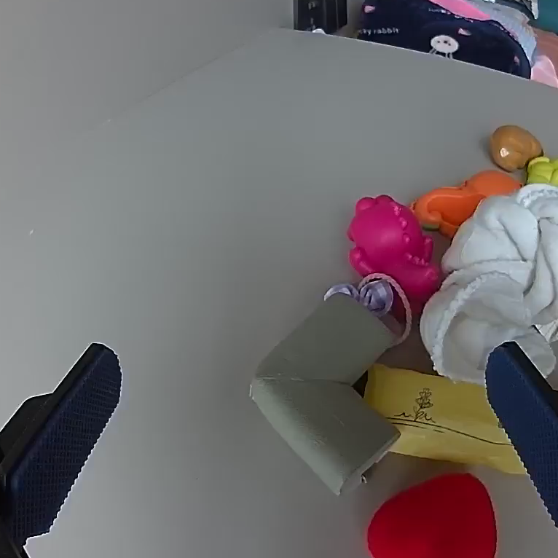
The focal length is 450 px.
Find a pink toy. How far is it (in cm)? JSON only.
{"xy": [390, 244], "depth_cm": 21.6}
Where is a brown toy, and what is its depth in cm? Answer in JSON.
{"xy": [512, 145], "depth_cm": 31.1}
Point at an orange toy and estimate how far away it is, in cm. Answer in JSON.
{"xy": [443, 207], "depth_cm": 26.1}
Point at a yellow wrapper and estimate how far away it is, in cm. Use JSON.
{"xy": [443, 418], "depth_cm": 15.6}
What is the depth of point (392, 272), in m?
0.213
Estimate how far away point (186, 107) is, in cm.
40.0
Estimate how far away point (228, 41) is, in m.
0.507
